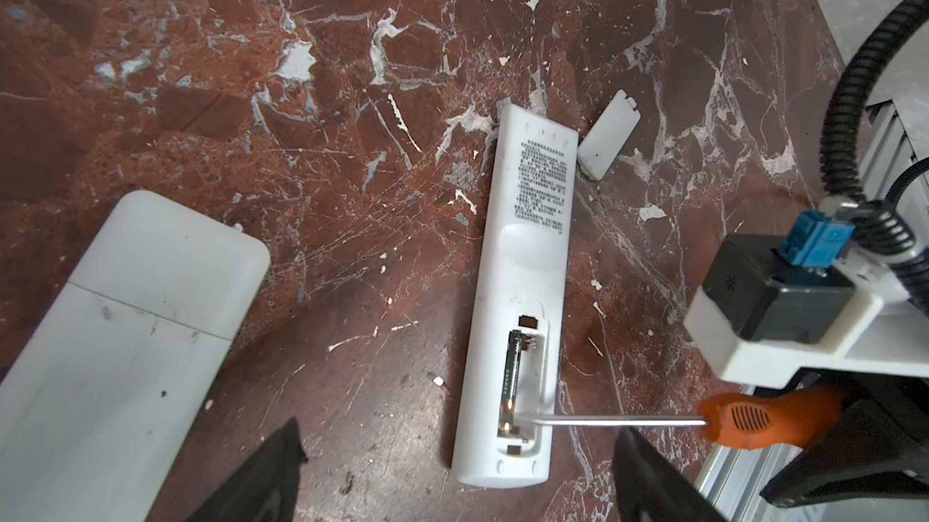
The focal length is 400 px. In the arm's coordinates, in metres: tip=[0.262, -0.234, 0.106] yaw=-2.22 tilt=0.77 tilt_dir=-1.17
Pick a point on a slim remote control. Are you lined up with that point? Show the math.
Slim remote control: pixel (523, 252)
Going straight down, the gripper lands at: (358, 385)
Gap right in the image: about 0.078 m
Gap up in the image: about 0.058 m
Image right, in the arm's axes = (cos(yaw), sin(yaw)) = (cos(-2.22), sin(-2.22)) = (-0.605, -0.797)
Image up, in the arm's axes = (-sin(yaw), cos(yaw)) = (0.797, -0.605)
Move = gap right * image right + gap up * image up = 0.078 * (-0.605, -0.797) + 0.058 * (0.797, -0.605) = (-0.001, -0.097) m
Target = tip + move = (0.262, -0.234) + (-0.001, -0.097) = (0.261, -0.331) m
Length of the move = sqrt((-0.001)^2 + (-0.097)^2) = 0.097 m
Lined up (within 0.02 m)? 0.097 >= 0.02, so no
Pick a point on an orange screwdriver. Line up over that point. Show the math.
Orange screwdriver: pixel (760, 418)
Going straight down, the gripper lands at: (358, 385)
Gap right in the image: about 0.175 m
Gap up in the image: about -0.018 m
Image right, in the arm's axes = (cos(yaw), sin(yaw)) = (cos(-2.22), sin(-2.22)) = (-0.605, -0.797)
Image up, in the arm's axes = (-sin(yaw), cos(yaw)) = (0.797, -0.605)
Move = gap right * image right + gap up * image up = 0.175 * (-0.605, -0.797) + (-0.018) * (0.797, -0.605) = (-0.120, -0.129) m
Target = tip + move = (0.262, -0.234) + (-0.120, -0.129) = (0.142, -0.363) m
Length of the move = sqrt((-0.120)^2 + (-0.129)^2) = 0.176 m
Already lined up (within 0.02 m)? 0.176 >= 0.02, so no
